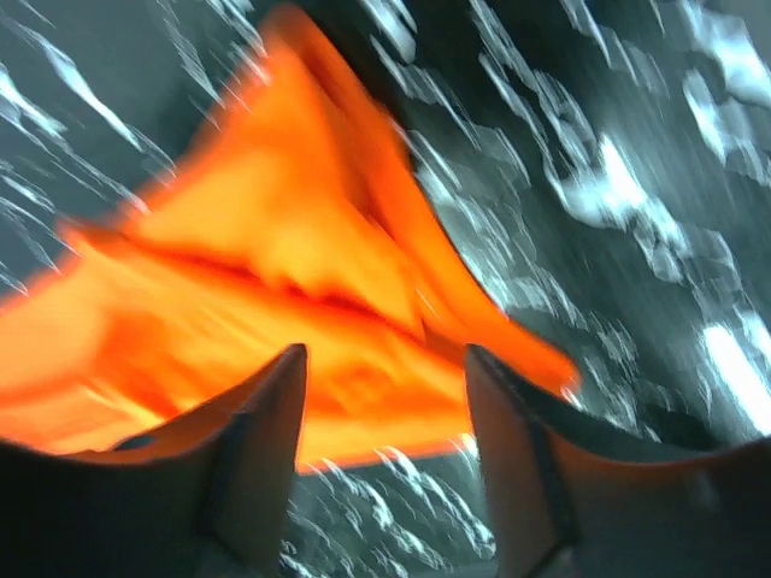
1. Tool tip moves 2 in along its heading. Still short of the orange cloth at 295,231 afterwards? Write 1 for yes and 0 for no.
1
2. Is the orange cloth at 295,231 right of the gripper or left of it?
Left
